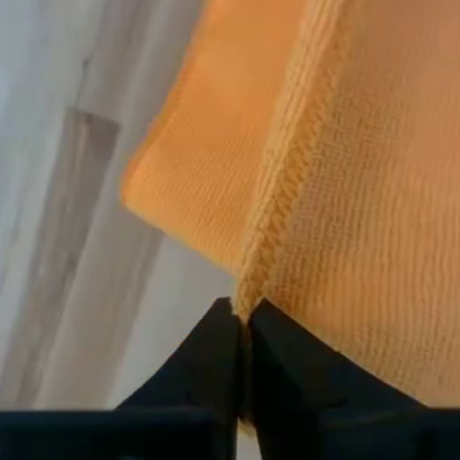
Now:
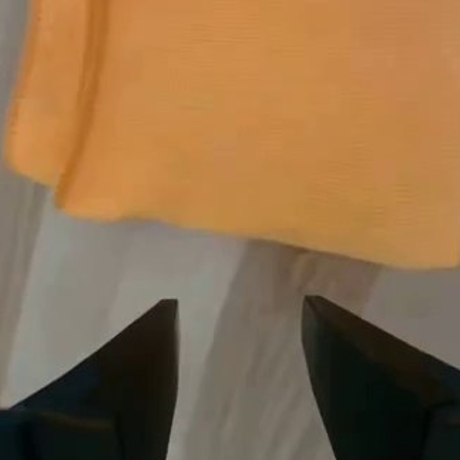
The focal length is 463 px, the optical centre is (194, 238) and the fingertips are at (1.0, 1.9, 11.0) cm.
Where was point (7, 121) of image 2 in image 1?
[127, 169]
